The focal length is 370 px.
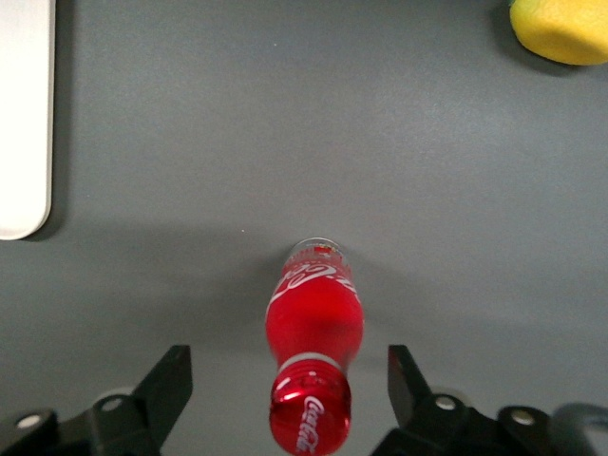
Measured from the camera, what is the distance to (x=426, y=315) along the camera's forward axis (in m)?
0.305

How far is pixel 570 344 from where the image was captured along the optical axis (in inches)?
12.19

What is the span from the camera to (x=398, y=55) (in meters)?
0.273

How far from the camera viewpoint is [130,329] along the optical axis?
30.8 centimetres

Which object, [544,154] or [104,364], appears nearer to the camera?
[544,154]

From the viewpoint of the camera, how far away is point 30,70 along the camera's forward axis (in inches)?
10.73

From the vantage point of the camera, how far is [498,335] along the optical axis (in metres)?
0.308

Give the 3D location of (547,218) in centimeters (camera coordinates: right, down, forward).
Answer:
(19.3, -0.8, 29.3)

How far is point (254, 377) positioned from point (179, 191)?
0.556 ft

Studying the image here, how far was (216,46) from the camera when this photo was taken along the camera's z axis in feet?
0.890

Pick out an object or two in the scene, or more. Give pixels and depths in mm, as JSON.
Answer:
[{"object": "tray", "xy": [25, 114], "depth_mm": 278}, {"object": "bottle", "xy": [313, 327], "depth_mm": 153}]

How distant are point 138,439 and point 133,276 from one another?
24.8 cm

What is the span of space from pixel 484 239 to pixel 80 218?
12.88 inches

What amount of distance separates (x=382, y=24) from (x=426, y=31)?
0.033m

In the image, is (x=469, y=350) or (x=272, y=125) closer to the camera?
(x=272, y=125)

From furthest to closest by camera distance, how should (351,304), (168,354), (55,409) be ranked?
(55,409)
(351,304)
(168,354)

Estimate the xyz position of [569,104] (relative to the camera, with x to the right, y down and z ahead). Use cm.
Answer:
(20.1, -9.5, 27.8)

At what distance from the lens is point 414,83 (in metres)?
0.276
